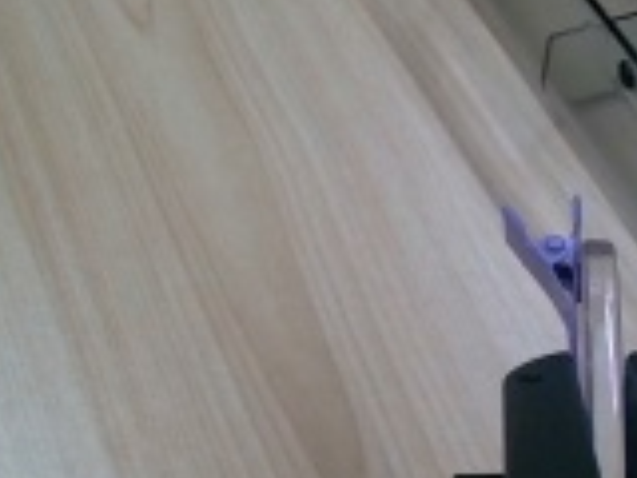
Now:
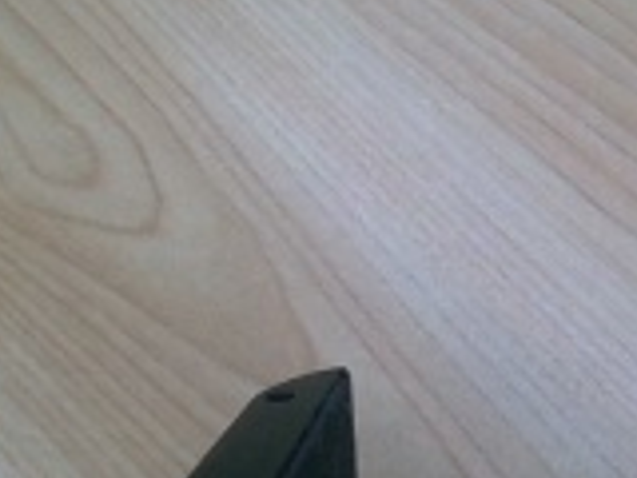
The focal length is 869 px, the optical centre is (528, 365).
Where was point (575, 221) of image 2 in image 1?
out of view
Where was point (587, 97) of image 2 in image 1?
out of view
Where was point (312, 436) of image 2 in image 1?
on the gripper
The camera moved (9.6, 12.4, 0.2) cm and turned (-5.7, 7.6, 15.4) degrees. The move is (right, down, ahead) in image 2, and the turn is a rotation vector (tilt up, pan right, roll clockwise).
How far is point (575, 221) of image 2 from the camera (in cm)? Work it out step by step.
Match in image 1: out of view, so can't triangulate
Depth ≈ 14.6 cm
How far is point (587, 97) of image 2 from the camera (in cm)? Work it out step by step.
Match in image 1: out of view, so can't triangulate
Depth ≈ 15.7 cm
